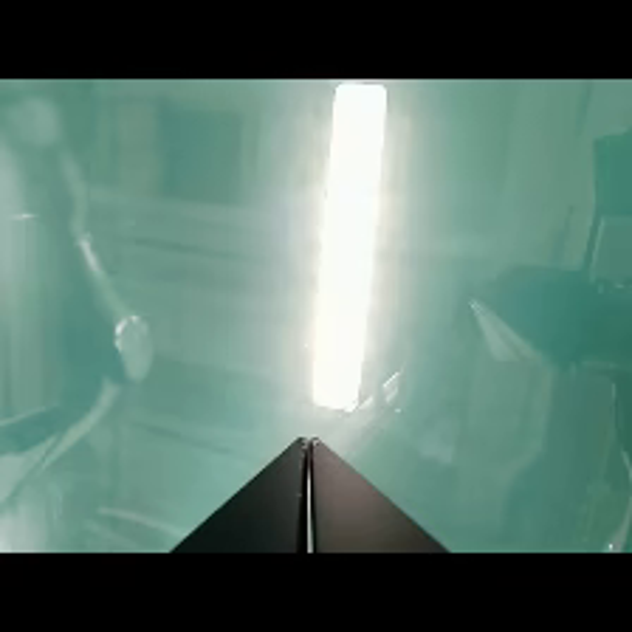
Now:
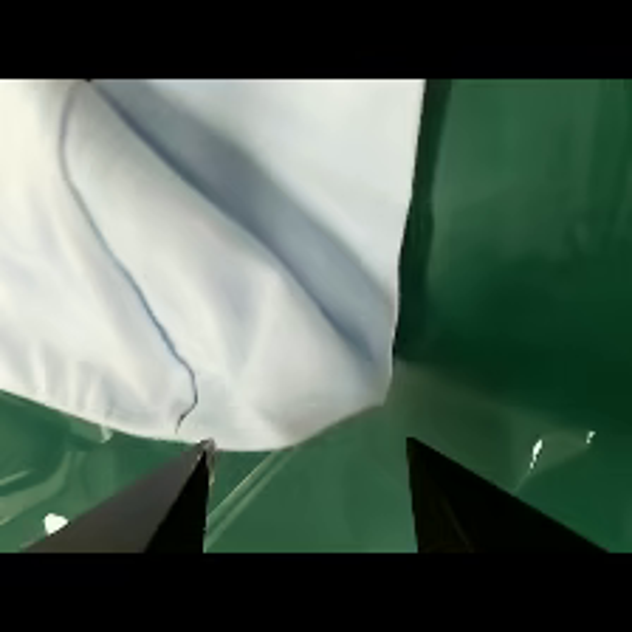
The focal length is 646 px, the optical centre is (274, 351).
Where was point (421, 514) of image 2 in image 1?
on the gripper
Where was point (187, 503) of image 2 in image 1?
on the gripper
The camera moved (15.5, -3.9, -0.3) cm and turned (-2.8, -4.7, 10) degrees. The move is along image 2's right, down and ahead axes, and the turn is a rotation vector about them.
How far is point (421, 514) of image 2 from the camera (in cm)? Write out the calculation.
Match in image 1: it moves with the camera, so can't triangulate
Depth ≈ 14.9 cm
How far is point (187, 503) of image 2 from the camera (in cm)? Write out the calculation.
Match in image 1: it moves with the camera, so can't triangulate
Depth ≈ 14.0 cm
